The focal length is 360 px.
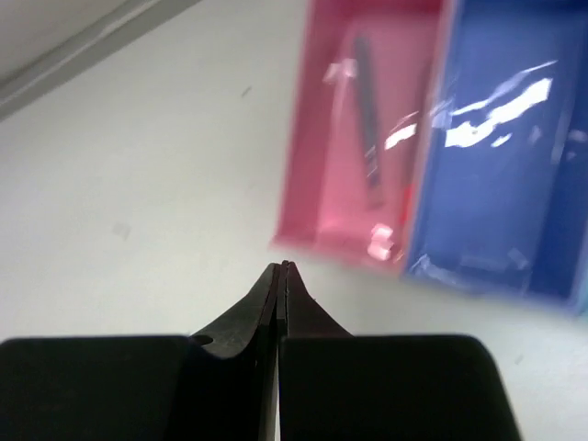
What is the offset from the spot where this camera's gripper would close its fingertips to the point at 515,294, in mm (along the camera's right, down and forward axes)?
(112, 15, 25)

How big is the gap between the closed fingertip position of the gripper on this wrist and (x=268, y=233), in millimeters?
140

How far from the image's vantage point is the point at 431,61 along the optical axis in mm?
228

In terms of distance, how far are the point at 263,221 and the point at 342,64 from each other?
0.13m

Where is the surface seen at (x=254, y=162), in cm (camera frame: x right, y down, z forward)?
(-3.3, -4.8, 28.9)

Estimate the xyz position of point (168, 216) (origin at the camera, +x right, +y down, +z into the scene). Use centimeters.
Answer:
(-11.4, -0.6, 32.5)

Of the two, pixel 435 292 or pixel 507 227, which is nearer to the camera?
pixel 507 227

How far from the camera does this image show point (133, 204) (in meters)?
0.34

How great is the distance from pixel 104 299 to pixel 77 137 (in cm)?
16.7

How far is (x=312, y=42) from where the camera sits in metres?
0.20

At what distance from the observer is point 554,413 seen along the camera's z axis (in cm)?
22.2

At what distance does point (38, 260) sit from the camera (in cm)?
40.1

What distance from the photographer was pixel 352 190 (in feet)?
0.83

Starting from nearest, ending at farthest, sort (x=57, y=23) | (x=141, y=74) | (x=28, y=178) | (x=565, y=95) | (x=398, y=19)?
1. (x=565, y=95)
2. (x=398, y=19)
3. (x=141, y=74)
4. (x=57, y=23)
5. (x=28, y=178)

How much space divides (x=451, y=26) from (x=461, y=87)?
2.75 inches

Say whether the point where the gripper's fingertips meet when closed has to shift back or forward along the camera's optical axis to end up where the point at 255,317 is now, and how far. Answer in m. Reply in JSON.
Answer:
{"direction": "back", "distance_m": 0.061}

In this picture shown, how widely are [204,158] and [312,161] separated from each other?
0.375ft

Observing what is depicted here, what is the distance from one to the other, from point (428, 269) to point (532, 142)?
0.10m

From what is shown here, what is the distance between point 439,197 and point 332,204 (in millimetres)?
72

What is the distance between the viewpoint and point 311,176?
0.24 metres

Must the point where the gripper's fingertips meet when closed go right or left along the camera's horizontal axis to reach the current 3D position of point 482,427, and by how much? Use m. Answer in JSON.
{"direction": "right", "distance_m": 0.020}

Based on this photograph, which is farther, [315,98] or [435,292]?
[435,292]

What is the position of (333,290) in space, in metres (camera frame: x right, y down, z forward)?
(0.028, 0.050, 0.271)

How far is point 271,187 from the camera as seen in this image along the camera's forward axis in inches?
11.18

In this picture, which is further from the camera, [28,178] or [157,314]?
[28,178]

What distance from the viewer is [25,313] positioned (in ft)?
1.37

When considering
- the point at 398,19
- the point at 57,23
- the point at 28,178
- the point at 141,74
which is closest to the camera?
the point at 398,19
